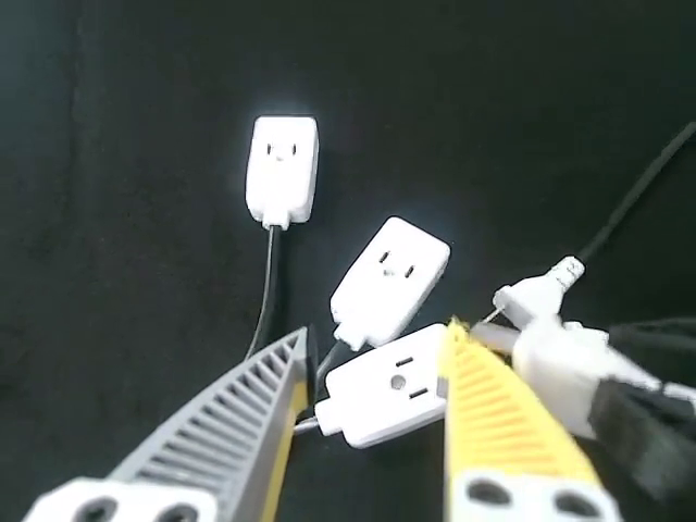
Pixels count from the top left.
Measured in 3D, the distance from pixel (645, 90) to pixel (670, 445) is 0.254 m.
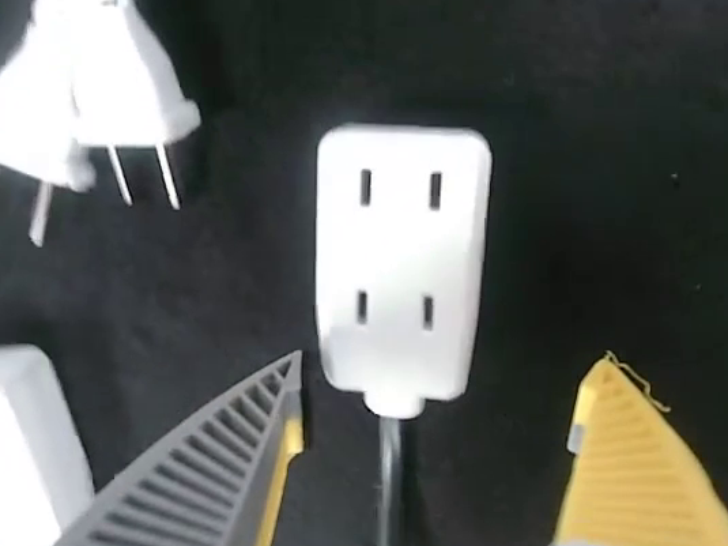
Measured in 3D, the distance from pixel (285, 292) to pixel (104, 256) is 0.044 m.
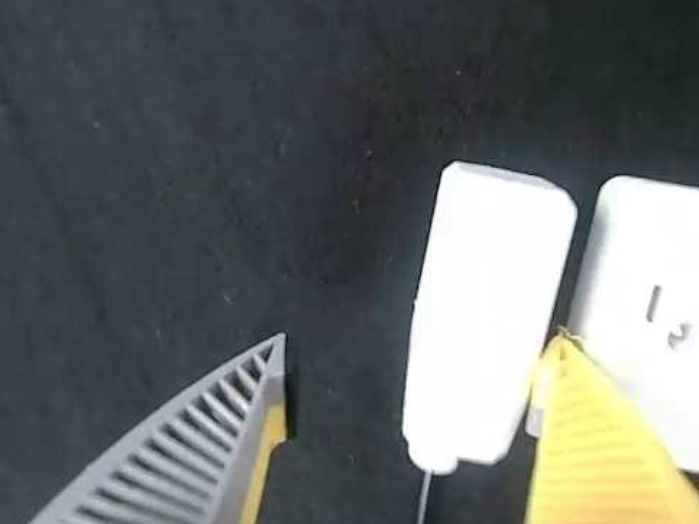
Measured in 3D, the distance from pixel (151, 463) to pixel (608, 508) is 0.062 m.
